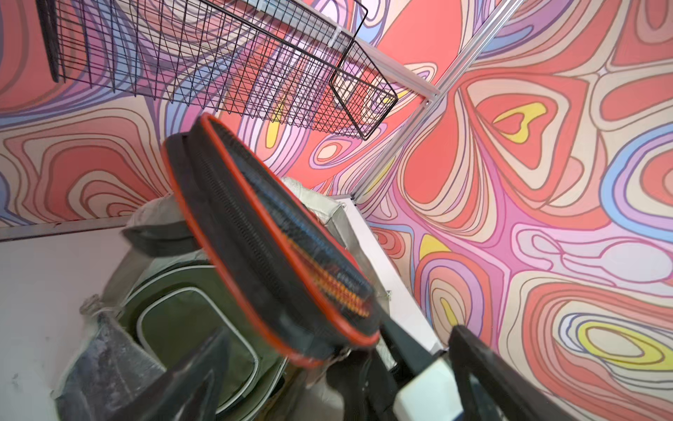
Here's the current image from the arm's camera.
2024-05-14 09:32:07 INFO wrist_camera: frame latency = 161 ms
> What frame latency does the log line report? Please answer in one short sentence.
The log line reports a frame latency of 161 ms.
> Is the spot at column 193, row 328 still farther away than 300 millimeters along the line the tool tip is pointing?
no
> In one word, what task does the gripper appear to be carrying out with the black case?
Lifting
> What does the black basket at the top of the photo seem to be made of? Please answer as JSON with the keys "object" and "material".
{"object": "black basket", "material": "metal wire"}
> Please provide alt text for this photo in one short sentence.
A black zippered case with red-orange trim is held above an open bag in front of a colourful swirl-patterned wall.
